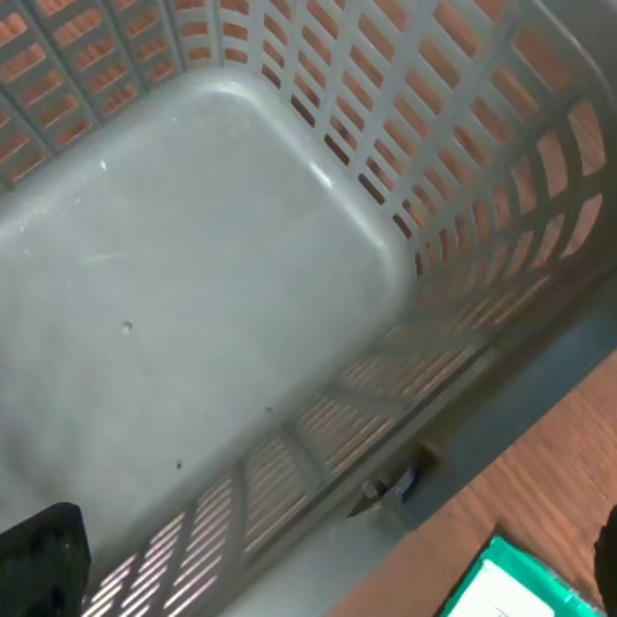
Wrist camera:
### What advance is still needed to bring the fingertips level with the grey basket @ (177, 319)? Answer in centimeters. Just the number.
29.1

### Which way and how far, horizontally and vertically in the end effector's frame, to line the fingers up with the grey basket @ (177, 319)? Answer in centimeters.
11.1 to the left, 10.0 down

